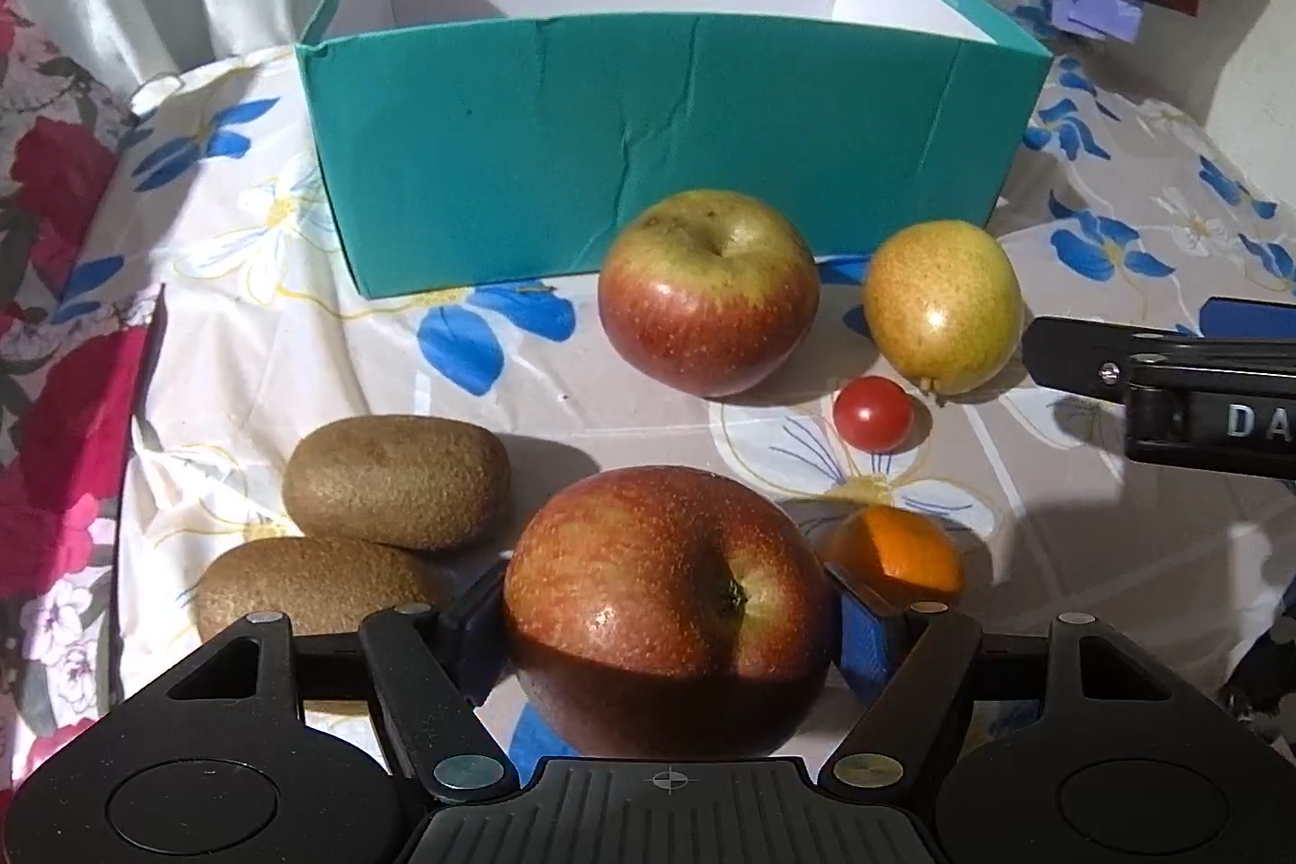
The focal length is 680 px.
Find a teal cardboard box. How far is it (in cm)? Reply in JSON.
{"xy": [517, 77], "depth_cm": 19.2}
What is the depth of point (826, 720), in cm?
16.6
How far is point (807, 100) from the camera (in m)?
0.221
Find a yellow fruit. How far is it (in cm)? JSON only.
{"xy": [939, 289], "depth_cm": 21.2}
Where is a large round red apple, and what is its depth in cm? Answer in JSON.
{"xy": [673, 616], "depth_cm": 10.1}
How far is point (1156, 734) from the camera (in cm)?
5.6
